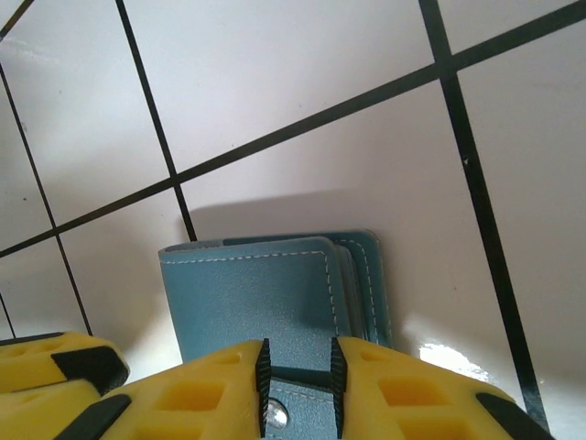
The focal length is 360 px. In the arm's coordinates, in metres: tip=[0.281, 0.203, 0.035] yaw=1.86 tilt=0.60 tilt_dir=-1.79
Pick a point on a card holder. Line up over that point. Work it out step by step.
Card holder: at (256, 302)
Going straight down, the gripper lands at: (309, 349)
Error right in the image ~ -0.016 m
Error up in the image ~ 0.011 m
Image right, in the arm's axes = (cos(yaw), sin(yaw)) = (cos(1.86), sin(1.86)) = (-0.285, 0.958)
Image up, in the arm's axes = (-sin(yaw), cos(yaw)) = (-0.958, -0.285)
Move = error right * image right + error up * image up = -0.016 * (-0.285, 0.958) + 0.011 * (-0.958, -0.285) = (-0.006, -0.018) m
Target = tip + move = (0.281, 0.203) + (-0.006, -0.018) = (0.275, 0.185) m
Distance to move = sqrt((-0.006)**2 + (-0.018)**2) = 0.019 m
Already lined up (within 0.02 m)? 0.019 < 0.02, so yes
